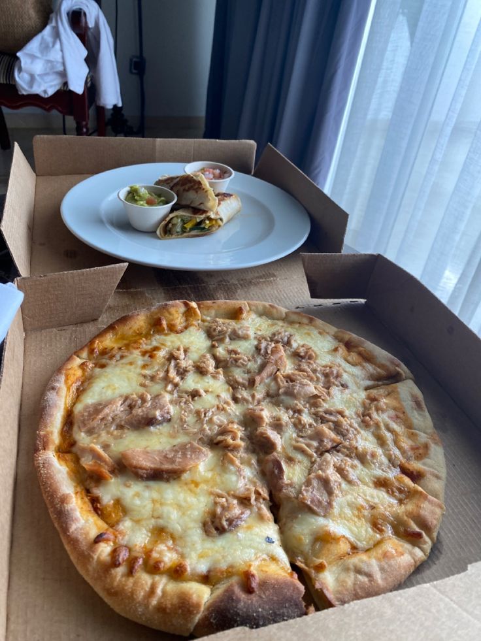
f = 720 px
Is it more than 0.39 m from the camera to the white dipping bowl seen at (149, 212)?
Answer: Yes
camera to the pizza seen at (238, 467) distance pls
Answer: About 0.600 m
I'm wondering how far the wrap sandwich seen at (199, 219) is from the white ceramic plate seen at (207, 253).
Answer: About 0.055 m
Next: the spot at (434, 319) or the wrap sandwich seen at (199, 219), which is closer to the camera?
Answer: The spot at (434, 319)
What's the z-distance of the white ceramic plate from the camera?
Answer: About 0.807 m
